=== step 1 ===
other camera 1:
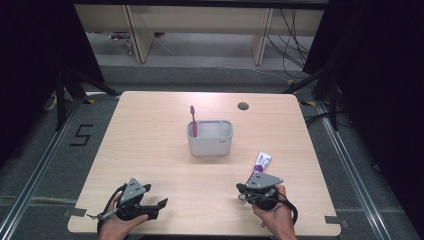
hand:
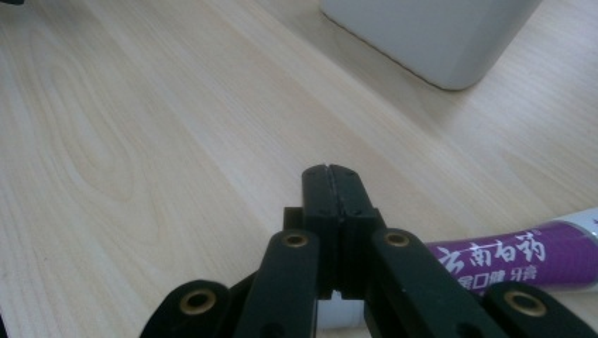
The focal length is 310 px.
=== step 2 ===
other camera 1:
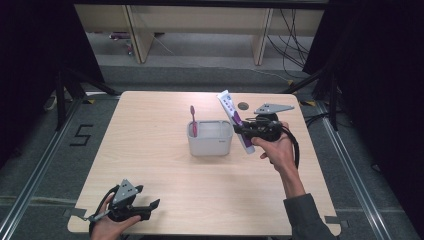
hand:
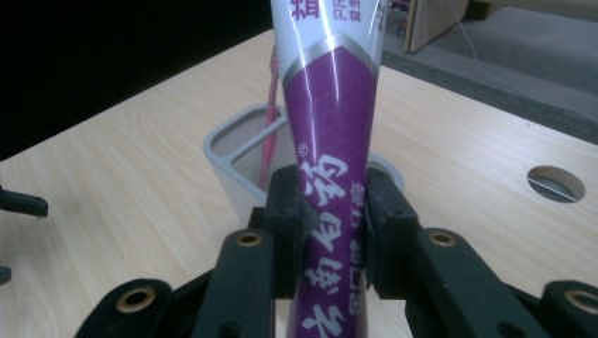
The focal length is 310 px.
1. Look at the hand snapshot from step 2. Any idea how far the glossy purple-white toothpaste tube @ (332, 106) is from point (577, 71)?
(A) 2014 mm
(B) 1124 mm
A
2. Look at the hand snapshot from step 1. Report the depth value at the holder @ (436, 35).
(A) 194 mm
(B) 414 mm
A
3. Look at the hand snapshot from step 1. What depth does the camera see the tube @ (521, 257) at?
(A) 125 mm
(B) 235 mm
A
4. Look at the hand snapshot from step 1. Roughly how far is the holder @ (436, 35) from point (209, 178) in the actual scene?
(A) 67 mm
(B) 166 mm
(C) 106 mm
B
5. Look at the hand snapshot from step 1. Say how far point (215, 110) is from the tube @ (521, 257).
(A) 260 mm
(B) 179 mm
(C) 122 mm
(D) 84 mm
B
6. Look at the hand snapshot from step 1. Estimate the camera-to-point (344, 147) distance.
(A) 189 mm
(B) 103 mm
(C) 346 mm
A
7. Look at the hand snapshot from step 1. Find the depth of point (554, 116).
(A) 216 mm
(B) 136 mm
A
